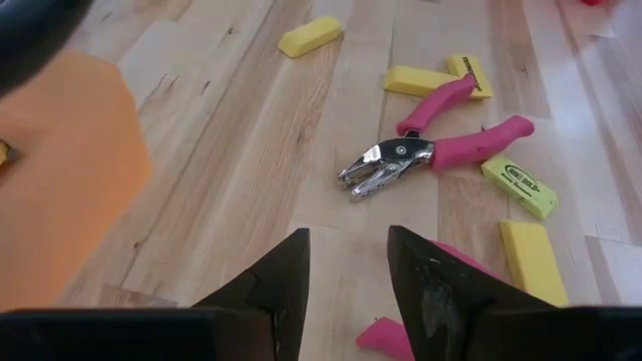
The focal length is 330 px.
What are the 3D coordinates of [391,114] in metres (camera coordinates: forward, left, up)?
(0.247, -0.052, 0.052)

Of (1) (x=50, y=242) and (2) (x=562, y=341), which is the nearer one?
(2) (x=562, y=341)

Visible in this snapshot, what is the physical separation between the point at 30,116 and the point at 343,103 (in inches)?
8.79

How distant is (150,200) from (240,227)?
0.191 feet

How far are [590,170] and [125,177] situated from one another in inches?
12.33

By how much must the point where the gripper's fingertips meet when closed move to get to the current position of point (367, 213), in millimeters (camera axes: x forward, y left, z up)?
(89, -17, 1)

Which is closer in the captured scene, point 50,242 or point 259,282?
point 259,282

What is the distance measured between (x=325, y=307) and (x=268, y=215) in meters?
0.063

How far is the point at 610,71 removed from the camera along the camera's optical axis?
0.293 m

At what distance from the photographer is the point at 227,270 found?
0.572ft

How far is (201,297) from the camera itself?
166 mm

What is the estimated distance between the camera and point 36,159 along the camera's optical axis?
0.207 meters

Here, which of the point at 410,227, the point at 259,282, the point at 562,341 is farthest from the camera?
the point at 410,227

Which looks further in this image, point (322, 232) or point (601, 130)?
point (601, 130)

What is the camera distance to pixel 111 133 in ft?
0.722

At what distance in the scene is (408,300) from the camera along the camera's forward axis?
0.287ft

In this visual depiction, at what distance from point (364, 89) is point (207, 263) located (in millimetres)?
175

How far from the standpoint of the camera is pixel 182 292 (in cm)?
16.7

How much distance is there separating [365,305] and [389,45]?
232 millimetres

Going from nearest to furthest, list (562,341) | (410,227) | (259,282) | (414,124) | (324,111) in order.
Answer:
1. (562,341)
2. (259,282)
3. (410,227)
4. (414,124)
5. (324,111)

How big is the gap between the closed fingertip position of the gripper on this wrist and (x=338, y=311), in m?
0.073

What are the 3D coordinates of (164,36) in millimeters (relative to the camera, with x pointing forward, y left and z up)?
(287, 142, 131)

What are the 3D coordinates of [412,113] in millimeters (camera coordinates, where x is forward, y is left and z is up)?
(228, -63, 49)

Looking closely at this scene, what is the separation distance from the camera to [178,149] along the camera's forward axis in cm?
21.8

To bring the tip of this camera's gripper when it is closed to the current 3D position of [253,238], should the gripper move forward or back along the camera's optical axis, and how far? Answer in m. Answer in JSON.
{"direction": "forward", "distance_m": 0.076}

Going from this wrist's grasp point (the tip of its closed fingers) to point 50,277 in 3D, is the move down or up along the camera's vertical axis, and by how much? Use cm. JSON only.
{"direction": "down", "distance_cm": 2.9}

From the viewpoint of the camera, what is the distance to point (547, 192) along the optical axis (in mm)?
206
